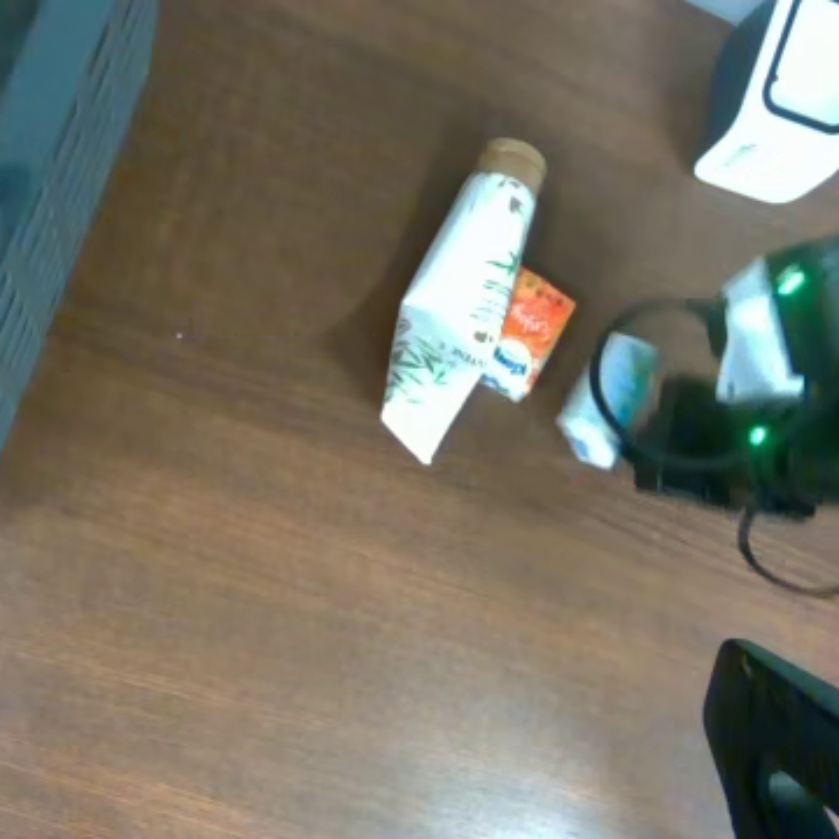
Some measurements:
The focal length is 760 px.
Along the tool's pointing axis, how far past the tip is the orange packet in centimetres?
Answer:
Roughly 41 centimeters ahead of the tips.
What is the lateral distance, with direction, from the gripper tips to the orange packet in centimetres?
Answer:
13 centimeters right, more or less.
